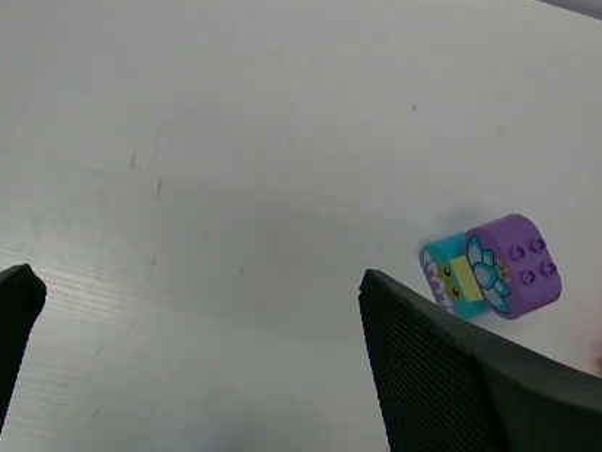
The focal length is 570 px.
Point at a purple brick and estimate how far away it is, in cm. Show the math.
Location: (509, 258)
Opposite edges: (493, 222), (532, 309)
Span in pixels = √((532 - 493)² + (309 - 222)²) = 95 px
True span ≈ 5.8 cm
Depth = focal length · true span / span in pixels = 570 · 5.8 / 95 = 34.8 cm
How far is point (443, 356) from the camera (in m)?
0.10
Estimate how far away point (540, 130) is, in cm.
49.5
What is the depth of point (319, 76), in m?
0.47
